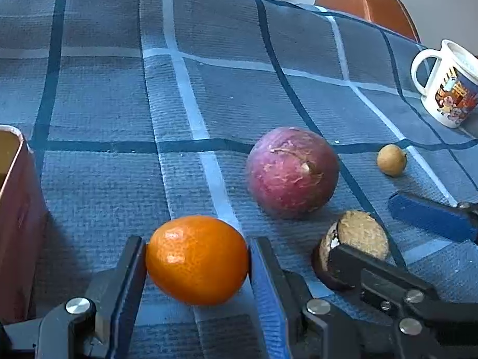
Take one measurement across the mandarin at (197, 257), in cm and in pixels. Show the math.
Physical size ≈ 3.4 cm
Edge pixels: (197, 215), (197, 306)
Size in pixels = 306 - 215 = 91 px
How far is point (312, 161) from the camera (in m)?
0.145
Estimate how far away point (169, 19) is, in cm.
28.1
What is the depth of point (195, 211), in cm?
16.8
